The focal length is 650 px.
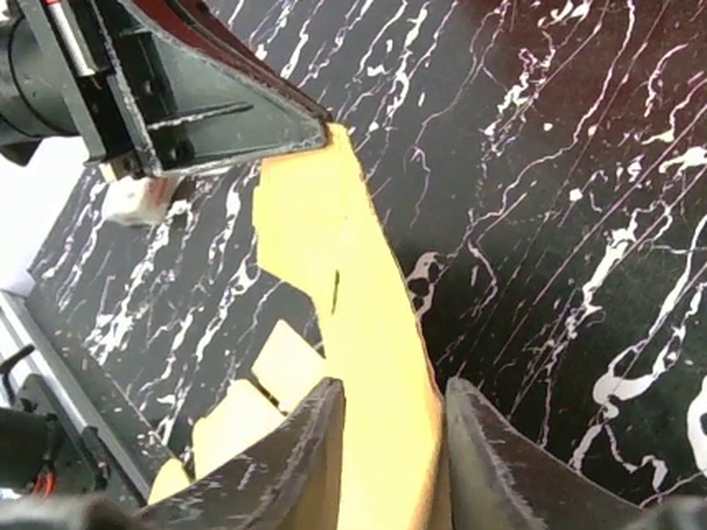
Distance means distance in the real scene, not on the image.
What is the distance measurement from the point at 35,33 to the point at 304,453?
0.830ft

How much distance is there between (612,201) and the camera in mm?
298

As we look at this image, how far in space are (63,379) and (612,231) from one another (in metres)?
0.494

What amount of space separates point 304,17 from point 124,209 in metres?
0.226

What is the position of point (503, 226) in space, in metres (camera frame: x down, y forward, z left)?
(-0.020, 0.335, -0.079)

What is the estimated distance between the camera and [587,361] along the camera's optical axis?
27.5cm

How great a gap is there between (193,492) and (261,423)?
1.037 feet

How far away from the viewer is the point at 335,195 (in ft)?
1.002

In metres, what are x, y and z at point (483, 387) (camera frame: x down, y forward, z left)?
(0.059, 0.305, -0.063)

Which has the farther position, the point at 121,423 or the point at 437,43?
the point at 121,423

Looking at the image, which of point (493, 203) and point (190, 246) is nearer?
point (493, 203)

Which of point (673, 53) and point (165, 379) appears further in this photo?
point (165, 379)

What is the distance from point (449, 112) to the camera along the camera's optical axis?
0.398m

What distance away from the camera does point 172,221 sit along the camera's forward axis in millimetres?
576

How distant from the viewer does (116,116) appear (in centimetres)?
30.4

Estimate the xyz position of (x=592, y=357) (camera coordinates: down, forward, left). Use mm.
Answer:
(41, 274, -105)

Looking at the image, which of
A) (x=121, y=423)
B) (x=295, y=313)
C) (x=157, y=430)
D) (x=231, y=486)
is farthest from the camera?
(x=121, y=423)

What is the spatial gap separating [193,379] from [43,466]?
6.59 inches

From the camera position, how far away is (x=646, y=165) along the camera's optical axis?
0.965 feet

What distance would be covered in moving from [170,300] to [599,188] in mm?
351

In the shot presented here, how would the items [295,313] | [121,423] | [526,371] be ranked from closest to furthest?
[526,371], [295,313], [121,423]

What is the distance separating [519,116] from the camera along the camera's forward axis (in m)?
0.358

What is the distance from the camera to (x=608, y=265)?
287mm
